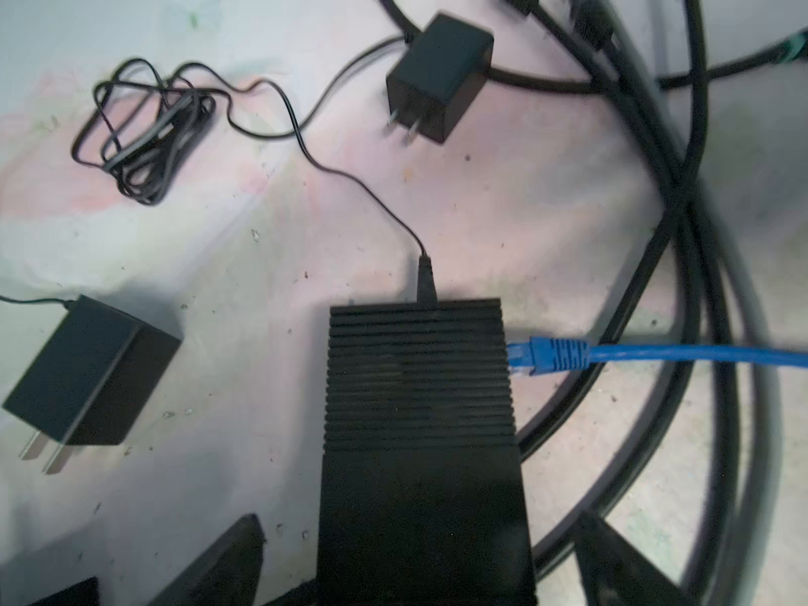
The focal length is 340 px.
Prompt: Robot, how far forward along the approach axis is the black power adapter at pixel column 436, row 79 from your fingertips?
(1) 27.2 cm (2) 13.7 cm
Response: (2) 13.7 cm

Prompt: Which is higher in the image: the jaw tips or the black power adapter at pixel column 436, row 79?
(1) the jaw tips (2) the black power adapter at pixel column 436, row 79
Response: (2) the black power adapter at pixel column 436, row 79

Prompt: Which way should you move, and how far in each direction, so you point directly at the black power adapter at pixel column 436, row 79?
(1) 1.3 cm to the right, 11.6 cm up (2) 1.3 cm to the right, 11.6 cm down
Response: (1) 1.3 cm to the right, 11.6 cm up

